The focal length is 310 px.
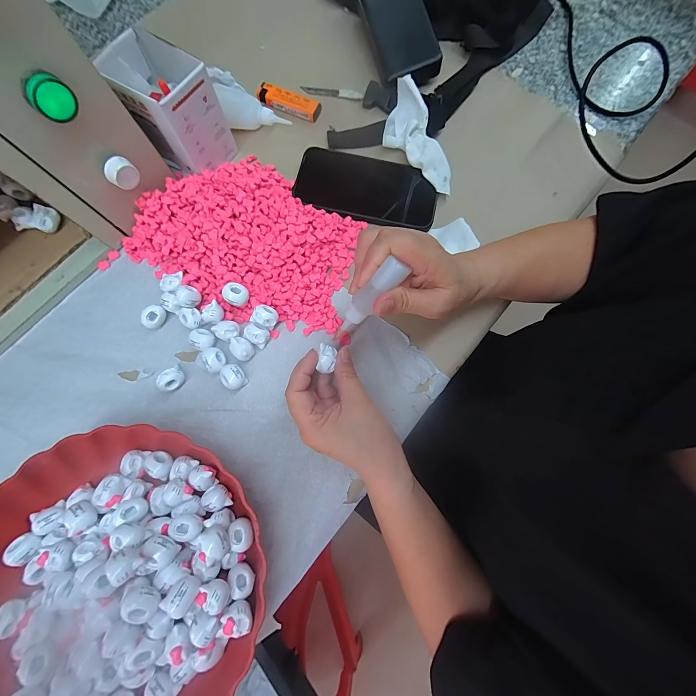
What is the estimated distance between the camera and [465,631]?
23.7 cm

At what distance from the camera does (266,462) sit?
0.303m

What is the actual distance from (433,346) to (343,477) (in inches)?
6.36

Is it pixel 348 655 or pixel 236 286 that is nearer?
pixel 236 286

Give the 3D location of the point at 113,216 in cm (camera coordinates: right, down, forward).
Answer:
(-24.4, -13.8, 32.7)

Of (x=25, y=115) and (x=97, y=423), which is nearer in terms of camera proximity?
(x=25, y=115)

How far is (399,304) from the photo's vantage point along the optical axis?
0.240m

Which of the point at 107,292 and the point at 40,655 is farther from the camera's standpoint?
the point at 107,292

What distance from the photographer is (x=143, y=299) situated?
341 millimetres

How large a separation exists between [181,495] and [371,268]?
9.73 inches

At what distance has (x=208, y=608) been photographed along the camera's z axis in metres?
0.237

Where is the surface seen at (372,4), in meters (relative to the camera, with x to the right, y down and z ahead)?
(0.032, -0.441, 0.402)

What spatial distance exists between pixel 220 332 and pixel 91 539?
0.207 meters

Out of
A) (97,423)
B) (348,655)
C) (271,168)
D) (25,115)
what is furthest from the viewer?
(348,655)

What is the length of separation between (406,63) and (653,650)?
21.92 inches

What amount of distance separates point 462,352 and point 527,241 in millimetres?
122

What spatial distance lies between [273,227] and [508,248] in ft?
0.758

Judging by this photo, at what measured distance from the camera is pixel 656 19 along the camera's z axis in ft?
1.432

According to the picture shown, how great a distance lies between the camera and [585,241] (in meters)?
0.295

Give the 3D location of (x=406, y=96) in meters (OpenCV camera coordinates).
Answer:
(0.068, -0.293, 0.364)

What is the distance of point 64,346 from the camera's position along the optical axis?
33.3 cm

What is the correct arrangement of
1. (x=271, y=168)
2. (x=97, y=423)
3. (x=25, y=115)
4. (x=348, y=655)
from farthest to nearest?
(x=348, y=655), (x=271, y=168), (x=97, y=423), (x=25, y=115)

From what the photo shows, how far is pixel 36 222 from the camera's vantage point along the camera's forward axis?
33.0 centimetres
